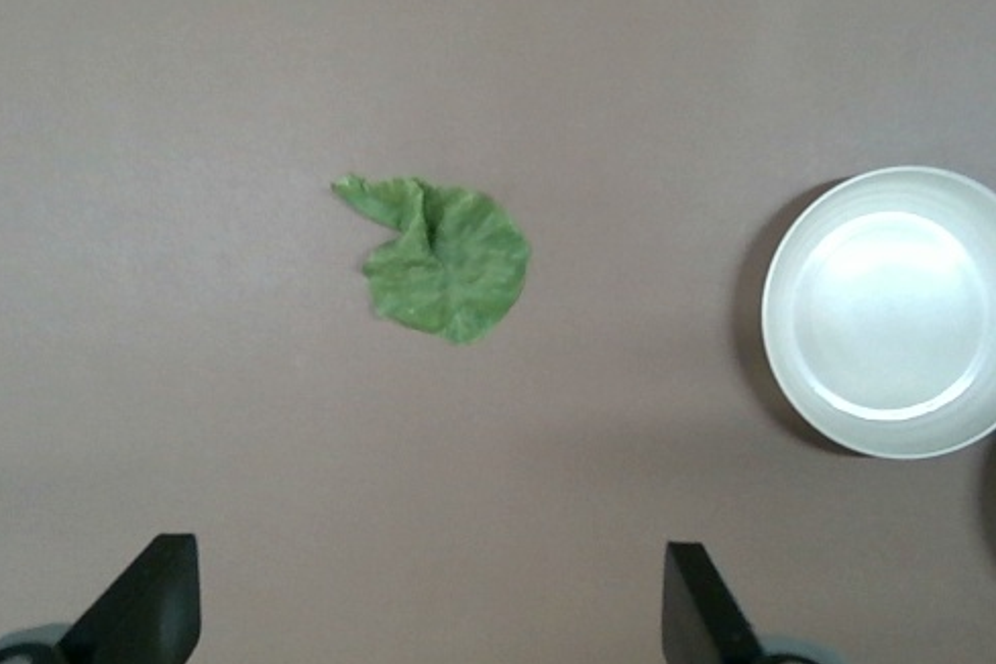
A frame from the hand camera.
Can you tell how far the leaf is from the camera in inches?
about 21.7 inches

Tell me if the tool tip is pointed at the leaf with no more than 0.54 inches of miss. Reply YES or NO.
NO

